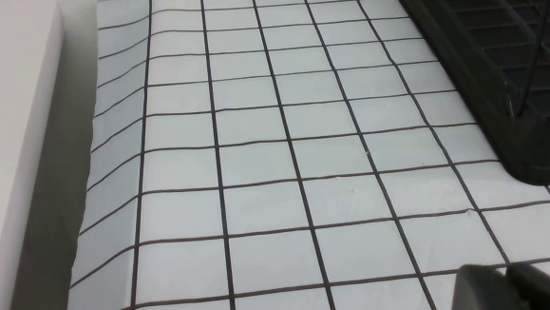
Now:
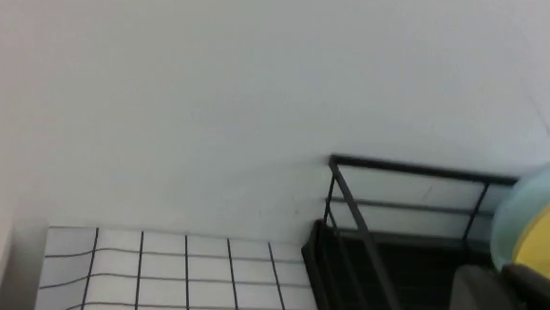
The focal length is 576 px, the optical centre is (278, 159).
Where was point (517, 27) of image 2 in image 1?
out of view
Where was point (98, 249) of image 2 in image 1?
[154, 12]
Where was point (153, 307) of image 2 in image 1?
[227, 54]
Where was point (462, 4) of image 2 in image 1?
out of view
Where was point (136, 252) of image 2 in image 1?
[197, 10]
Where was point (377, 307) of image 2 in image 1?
[495, 21]
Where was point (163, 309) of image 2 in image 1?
[239, 55]
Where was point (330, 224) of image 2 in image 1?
out of view
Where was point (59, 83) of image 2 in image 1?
out of view
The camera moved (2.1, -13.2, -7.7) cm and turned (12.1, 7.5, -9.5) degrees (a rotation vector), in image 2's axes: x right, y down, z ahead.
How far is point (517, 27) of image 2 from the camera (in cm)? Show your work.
Same point in image 1: out of view, so can't triangulate
Depth by eye ≈ 56.0 cm
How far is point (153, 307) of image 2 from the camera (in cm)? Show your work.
Same point in image 1: (227, 54)
Lens distortion: small
With the camera's turn undone = (227, 54) rotated by (-12.1, -7.5, 9.5) degrees = (159, 162)
Disparity in y = 162 - 307 = -145 px
Pixels from centre = 162 - 159 = 3 px
Depth = (focal length * move down - pixels from centre * move ahead) / disparity = (576 * (-13.2) - 3 * (-7.7)) / (-145) = (-7603.2 - (-23.1)) / (-145) = -7580.1 / (-145) = 52.3 cm
